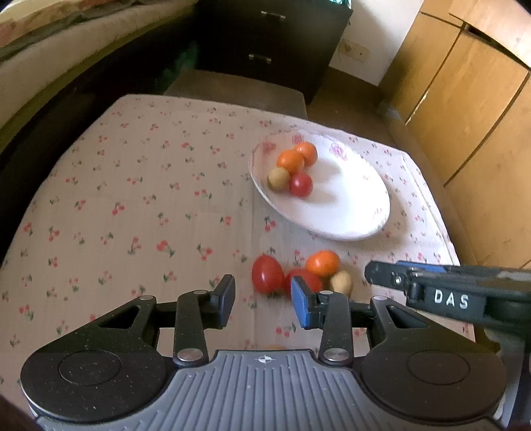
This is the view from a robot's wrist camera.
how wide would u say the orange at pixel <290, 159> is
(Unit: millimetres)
33 millimetres or so.

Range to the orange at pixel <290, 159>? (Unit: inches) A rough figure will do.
That's 11 inches.

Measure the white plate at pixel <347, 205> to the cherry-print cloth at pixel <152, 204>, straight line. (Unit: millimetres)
Just about 235 millimetres.

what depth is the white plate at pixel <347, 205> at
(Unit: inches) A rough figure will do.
The camera is 12 inches from the white plate at pixel <347, 205>.

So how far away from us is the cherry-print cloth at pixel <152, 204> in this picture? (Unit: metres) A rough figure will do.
0.24 metres, roughly.

